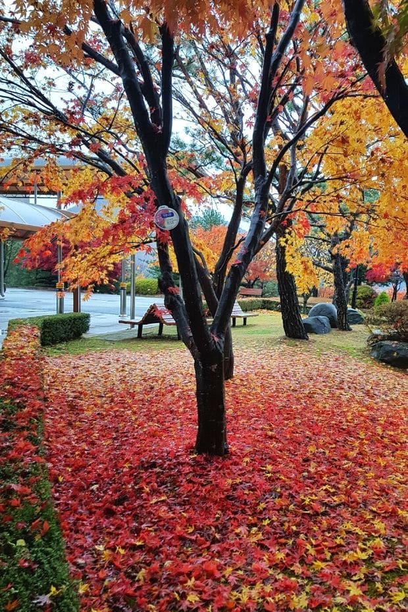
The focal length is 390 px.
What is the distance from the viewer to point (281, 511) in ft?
8.58

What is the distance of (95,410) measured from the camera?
4715mm

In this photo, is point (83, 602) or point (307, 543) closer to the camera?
point (83, 602)

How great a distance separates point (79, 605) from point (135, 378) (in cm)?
466

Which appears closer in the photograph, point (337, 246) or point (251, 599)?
point (251, 599)

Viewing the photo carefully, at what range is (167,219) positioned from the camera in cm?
262

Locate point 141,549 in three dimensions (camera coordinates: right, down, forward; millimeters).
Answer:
(-359, 1393, 2246)

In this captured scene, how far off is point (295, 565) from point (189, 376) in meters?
4.27

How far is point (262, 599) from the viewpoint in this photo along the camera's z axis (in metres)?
1.88

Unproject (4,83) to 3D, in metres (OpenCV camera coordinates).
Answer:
(-2.20, -2.46, 4.35)

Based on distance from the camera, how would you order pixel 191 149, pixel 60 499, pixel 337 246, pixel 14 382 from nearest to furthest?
pixel 60 499, pixel 14 382, pixel 191 149, pixel 337 246

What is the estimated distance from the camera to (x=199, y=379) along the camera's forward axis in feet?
10.3

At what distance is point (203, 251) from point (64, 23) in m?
4.10

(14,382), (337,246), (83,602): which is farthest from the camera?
(337,246)

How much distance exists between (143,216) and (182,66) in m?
3.19

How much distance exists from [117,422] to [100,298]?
2155 centimetres

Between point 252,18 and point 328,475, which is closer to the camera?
point 252,18

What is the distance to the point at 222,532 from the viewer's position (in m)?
2.42

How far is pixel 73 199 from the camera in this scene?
12.5 feet

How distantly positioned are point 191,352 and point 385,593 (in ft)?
6.40

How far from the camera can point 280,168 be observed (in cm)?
780

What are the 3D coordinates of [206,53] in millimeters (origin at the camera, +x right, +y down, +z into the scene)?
(34, -3735, 5820)

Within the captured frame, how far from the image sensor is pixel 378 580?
201 centimetres
